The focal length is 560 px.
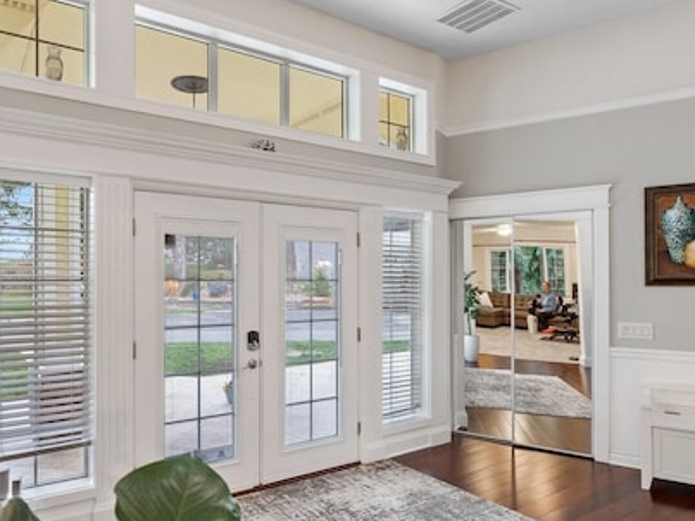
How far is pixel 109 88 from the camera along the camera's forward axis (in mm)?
3360

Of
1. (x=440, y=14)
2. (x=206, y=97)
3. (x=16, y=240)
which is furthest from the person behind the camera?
(x=440, y=14)

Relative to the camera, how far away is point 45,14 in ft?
10.5

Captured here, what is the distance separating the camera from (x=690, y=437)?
4291mm

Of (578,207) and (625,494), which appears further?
(578,207)

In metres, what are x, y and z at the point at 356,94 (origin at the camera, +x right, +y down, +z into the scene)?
(0.05, -1.41, 4.86)

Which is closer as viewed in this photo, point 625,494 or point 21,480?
point 21,480

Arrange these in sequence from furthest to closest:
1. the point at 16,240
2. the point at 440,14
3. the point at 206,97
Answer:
the point at 440,14 → the point at 206,97 → the point at 16,240

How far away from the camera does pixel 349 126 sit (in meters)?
4.89

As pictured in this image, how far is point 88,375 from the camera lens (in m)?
3.21

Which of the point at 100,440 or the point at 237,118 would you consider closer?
the point at 100,440

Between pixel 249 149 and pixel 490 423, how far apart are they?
3.51m

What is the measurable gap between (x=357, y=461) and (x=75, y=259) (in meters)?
2.79

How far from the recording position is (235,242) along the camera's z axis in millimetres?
3928

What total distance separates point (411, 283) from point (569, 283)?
135 cm

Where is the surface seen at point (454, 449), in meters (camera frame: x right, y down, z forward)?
(0.94, 1.71, 5.20)

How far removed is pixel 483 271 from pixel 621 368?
138 cm

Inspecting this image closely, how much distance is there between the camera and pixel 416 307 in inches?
206

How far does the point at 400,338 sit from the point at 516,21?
283cm

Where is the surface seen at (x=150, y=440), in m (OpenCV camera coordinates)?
(-1.26, 1.16, 3.44)

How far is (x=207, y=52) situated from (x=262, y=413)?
265 cm

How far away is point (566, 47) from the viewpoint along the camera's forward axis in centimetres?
519

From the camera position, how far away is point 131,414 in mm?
3339
